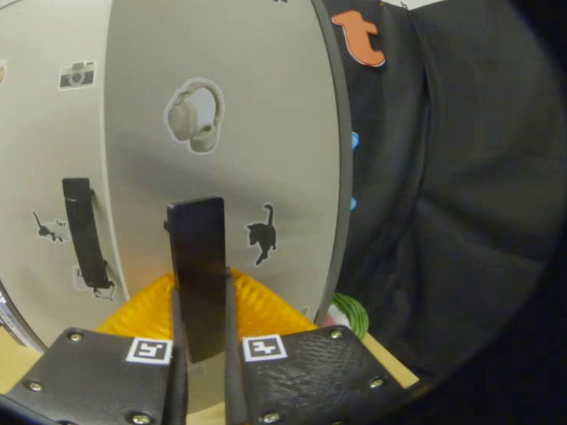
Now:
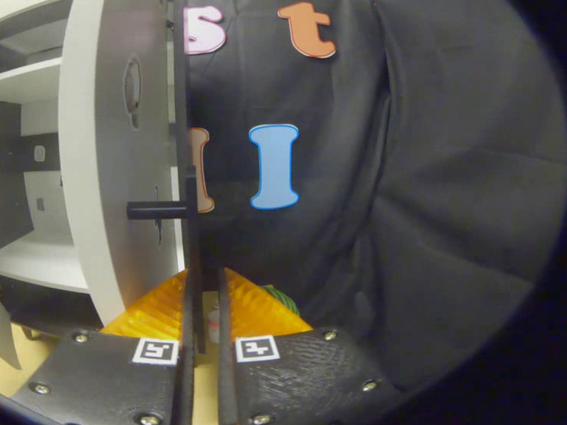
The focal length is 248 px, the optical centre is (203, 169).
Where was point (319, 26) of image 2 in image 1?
[369, 35]
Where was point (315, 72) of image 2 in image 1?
[369, 80]
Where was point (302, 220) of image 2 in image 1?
[359, 223]
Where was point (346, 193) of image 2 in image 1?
[396, 196]
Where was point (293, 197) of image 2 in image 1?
[353, 203]
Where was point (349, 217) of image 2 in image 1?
[396, 219]
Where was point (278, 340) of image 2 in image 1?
on the gripper
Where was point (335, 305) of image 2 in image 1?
[376, 304]
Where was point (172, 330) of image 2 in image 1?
on the gripper
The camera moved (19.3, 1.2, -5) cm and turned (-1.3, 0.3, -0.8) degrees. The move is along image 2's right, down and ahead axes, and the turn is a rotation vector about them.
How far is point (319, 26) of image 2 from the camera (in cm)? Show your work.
Same point in image 1: (369, 35)
Lens distortion: too large to triangulate
Depth ≈ 65.0 cm
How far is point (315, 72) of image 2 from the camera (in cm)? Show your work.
Same point in image 1: (369, 80)
Lens distortion: too large to triangulate
Depth ≈ 68.4 cm
